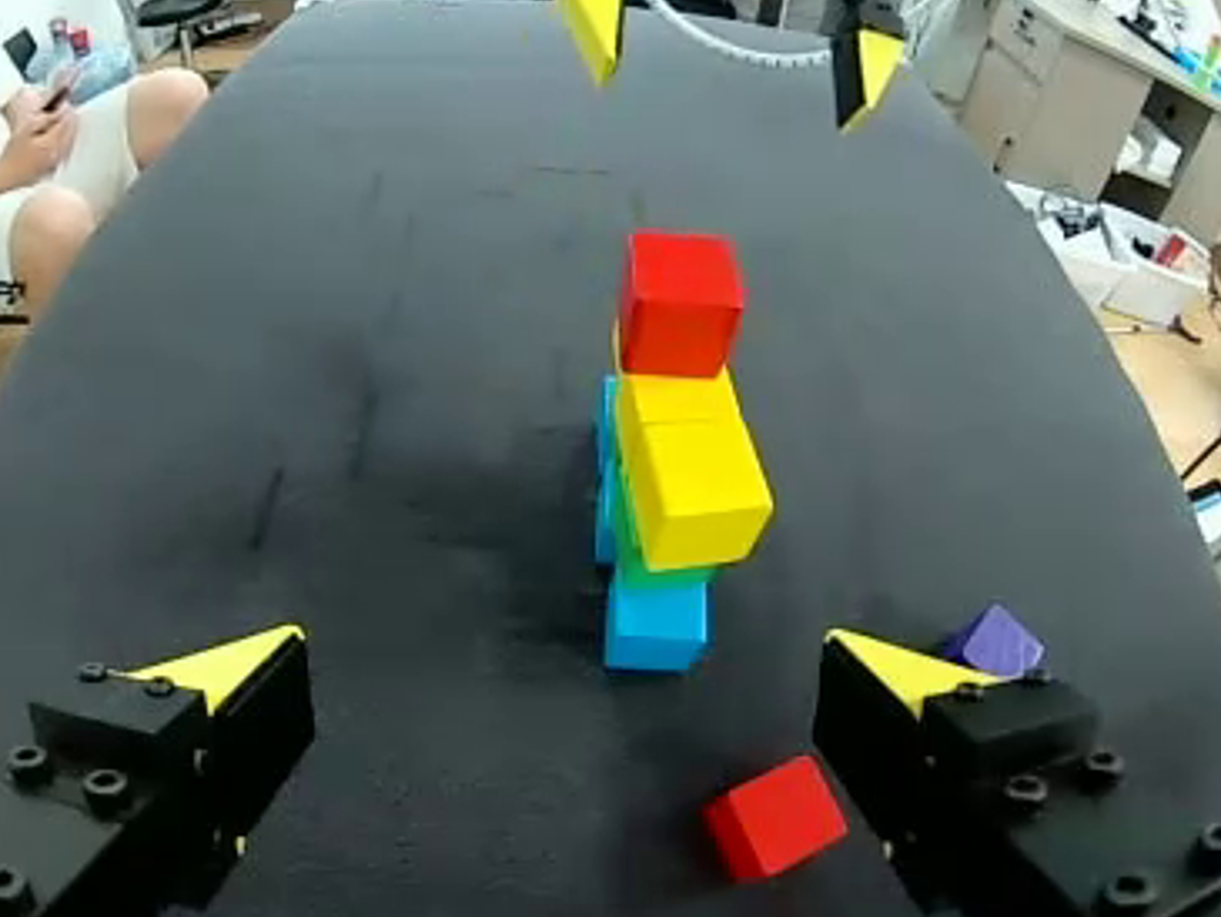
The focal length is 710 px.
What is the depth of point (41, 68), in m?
1.493
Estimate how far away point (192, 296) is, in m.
0.342
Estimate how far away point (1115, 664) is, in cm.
23.0
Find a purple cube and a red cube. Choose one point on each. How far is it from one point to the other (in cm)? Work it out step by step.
Purple cube: at (991, 644), depth ≈ 21.0 cm
Red cube: at (680, 302), depth ≈ 18.6 cm
Difference across the image ≈ 17.2 cm
Depth difference = 21.0 - 18.6 = 2.4 cm
Straight-line distance = √(difference across the image² + depth difference²) = √(17.2² + 2.4²) = 17.4 cm
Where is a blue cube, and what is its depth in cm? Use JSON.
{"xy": [650, 620], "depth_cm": 21.6}
